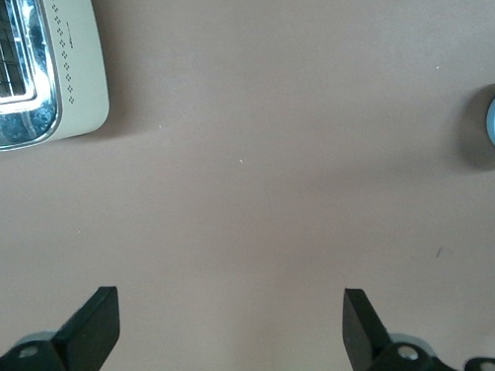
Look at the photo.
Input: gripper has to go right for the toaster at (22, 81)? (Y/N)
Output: N
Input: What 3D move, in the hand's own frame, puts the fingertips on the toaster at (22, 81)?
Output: left by 26.6 centimetres, up by 13.8 centimetres and forward by 29.9 centimetres
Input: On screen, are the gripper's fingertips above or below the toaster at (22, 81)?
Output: below
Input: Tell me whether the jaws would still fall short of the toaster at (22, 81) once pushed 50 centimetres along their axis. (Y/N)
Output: N
